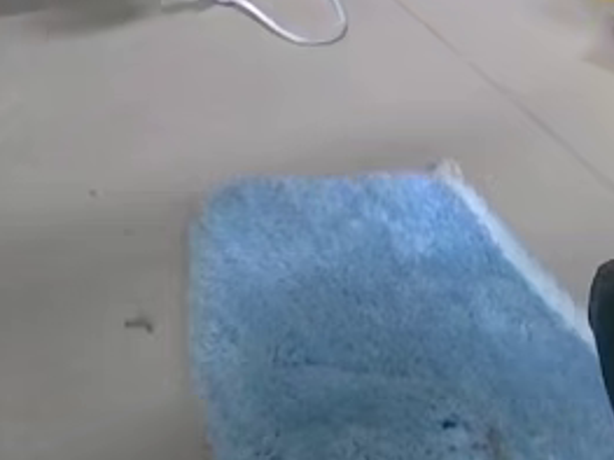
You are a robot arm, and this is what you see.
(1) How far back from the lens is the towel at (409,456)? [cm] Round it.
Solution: Looks like 19 cm.
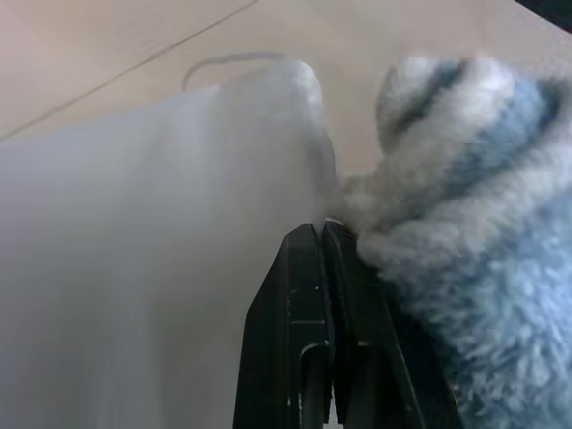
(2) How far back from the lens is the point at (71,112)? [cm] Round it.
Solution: Looks like 17 cm.
